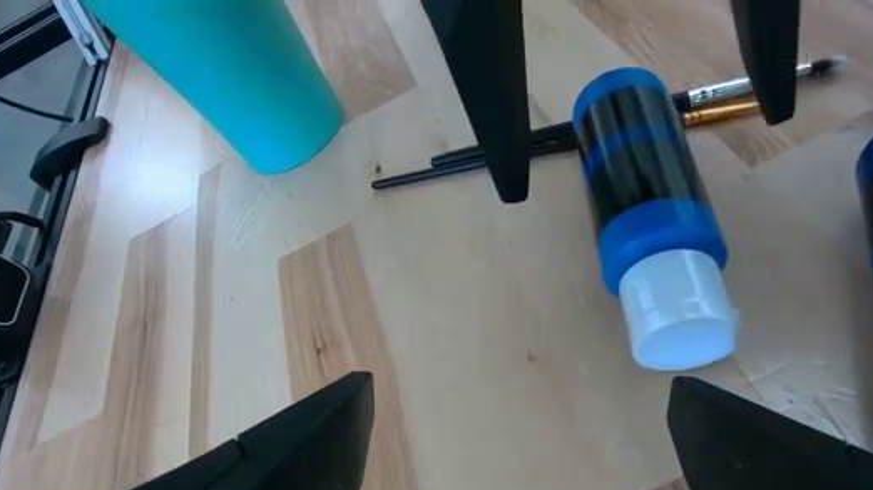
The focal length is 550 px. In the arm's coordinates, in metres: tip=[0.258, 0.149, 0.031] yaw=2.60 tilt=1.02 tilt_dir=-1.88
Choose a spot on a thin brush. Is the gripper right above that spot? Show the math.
Thin brush: at (457, 156)
Going straight down, the gripper lands at: (576, 469)
Error right in the picture ≈ -0.035 m
Error up in the picture ≈ 0.138 m
Picture right, in the arm's axes = (cos(yaw), sin(yaw)) = (cos(2.60), sin(2.60)) = (-0.857, 0.516)
Picture up, in the arm's axes = (-sin(yaw), cos(yaw)) = (-0.516, -0.857)
Move = error right × picture right + error up × picture up = -0.035 × (-0.857, 0.516) + 0.138 × (-0.516, -0.857) = (-0.041, -0.136) m
Goal = tip + move = (0.258, 0.149) + (-0.041, -0.136) = (0.217, 0.013) m
Length of the move = √((-0.041)² + (-0.136)²) = 0.142 m
Lined up (within 0.02 m)? 0.142 ≥ 0.02, so no
